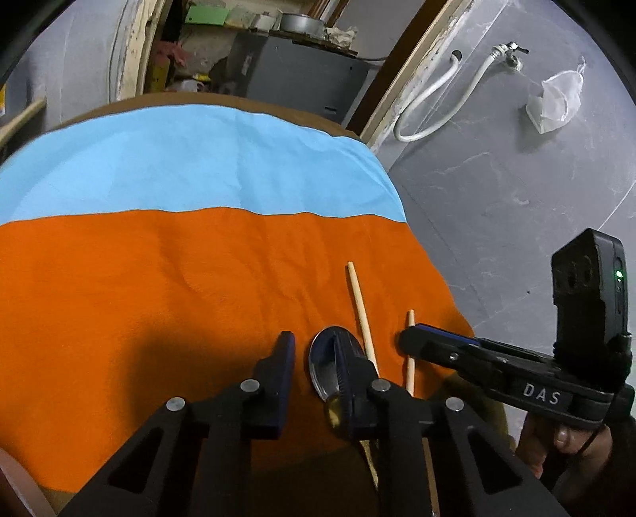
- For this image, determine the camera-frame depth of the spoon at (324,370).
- It's roughly 4.5 in from the lens.
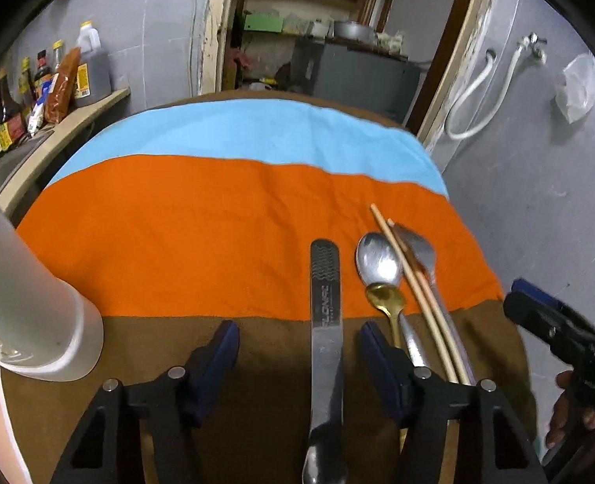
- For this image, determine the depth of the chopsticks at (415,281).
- It's roughly 6.2 in from the lens.
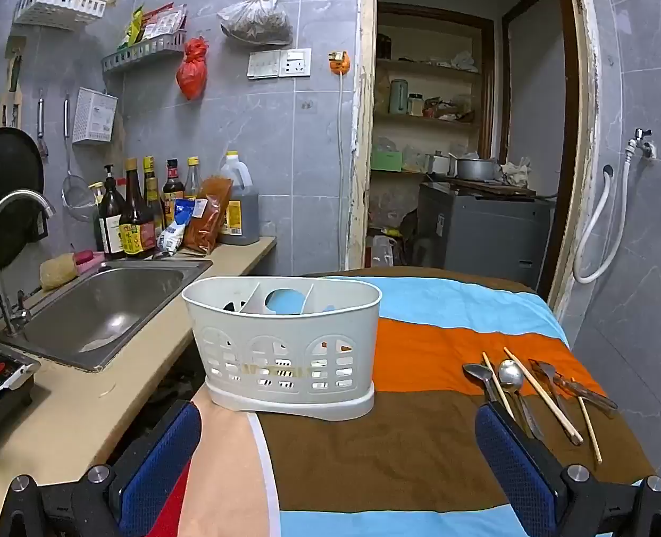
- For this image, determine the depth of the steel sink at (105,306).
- It's roughly 27.7 in from the lens.
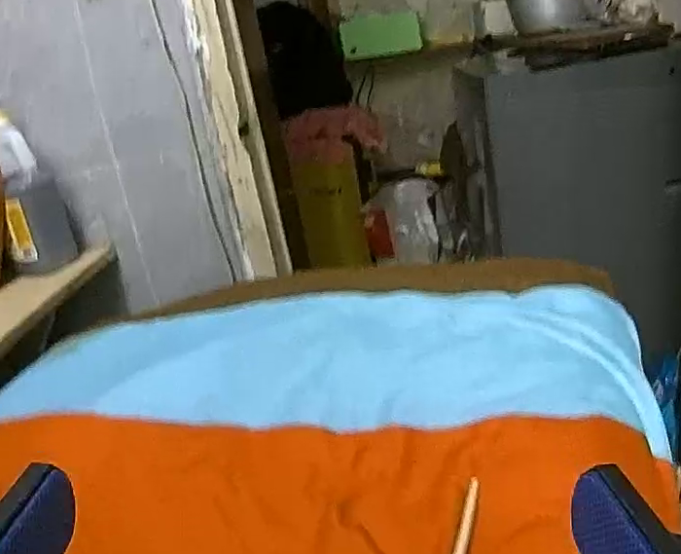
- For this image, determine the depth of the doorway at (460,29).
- It's roughly 72.4 in from the lens.
